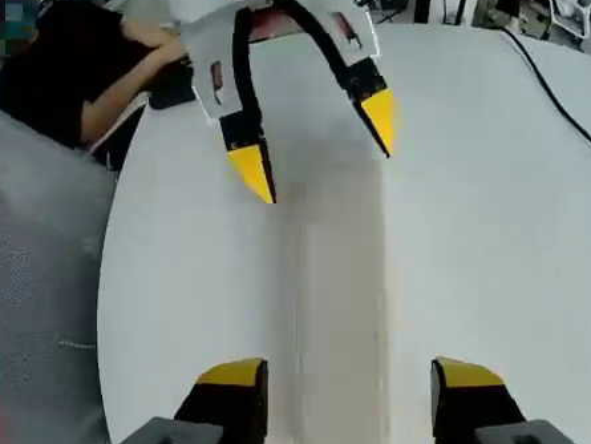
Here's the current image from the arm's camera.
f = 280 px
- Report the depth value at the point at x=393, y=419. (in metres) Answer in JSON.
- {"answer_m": 0.141}
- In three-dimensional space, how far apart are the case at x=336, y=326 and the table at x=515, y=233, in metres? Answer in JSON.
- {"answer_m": 0.162}
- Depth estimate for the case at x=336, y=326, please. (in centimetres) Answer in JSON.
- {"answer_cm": 17.7}
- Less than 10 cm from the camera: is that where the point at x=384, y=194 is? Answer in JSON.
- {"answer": false}
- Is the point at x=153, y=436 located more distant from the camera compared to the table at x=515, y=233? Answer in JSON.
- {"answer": false}
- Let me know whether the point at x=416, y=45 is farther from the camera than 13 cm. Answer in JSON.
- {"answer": true}
